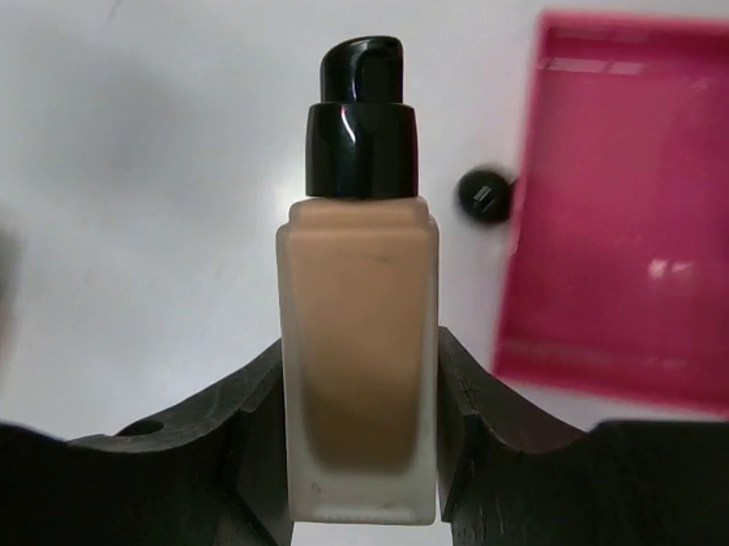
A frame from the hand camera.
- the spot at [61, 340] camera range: 30.3cm
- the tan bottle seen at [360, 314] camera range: 10.3cm
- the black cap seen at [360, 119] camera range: 10.4cm
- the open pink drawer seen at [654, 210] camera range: 25.1cm
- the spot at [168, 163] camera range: 29.1cm
